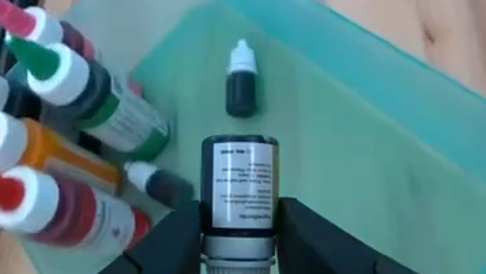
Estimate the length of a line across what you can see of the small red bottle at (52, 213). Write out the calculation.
Physical size ≈ 3.1 cm
Edges: (45, 243), (63, 176)
Size in pixels = √((63 - 45)² + (243 - 176)²) = 69 px
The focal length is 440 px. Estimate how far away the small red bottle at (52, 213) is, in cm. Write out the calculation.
Distance from the camera = focal length · physical size / size in pixels = 440 · 3.1 / 69 = 19.8 cm
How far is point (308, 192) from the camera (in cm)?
23.7
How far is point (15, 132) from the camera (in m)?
0.214
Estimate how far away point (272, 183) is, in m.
0.101
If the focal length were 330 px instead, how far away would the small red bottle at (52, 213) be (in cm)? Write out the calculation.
Distance from the camera = focal length · physical size / size in pixels = 330 · 3.1 / 69 = 14.8 cm
